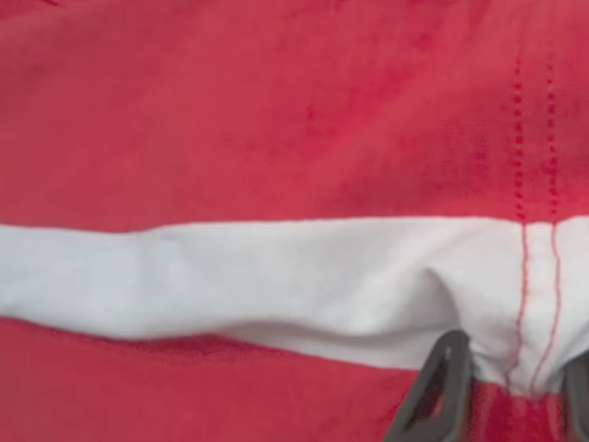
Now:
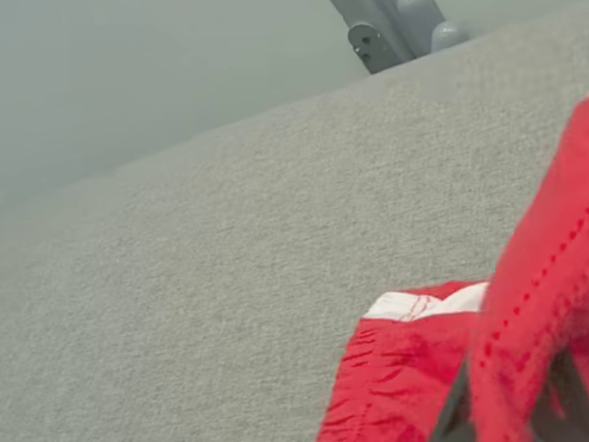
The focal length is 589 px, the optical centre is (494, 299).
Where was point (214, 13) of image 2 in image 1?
out of view
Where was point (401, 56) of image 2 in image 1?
out of view
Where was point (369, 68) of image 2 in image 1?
out of view
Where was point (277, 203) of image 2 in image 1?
out of view
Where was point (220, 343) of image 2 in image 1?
out of view
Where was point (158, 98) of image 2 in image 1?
out of view
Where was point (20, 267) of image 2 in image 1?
out of view
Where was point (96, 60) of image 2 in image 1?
out of view
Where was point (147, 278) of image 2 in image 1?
out of view
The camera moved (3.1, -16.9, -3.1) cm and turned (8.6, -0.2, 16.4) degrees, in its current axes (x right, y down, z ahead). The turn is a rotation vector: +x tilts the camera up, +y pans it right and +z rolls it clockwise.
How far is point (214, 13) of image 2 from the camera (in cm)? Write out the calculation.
In image 1: out of view, so can't triangulate
Depth ≈ 60.2 cm
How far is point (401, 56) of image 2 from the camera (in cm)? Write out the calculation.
In image 1: out of view, so can't triangulate
Depth ≈ 65.1 cm
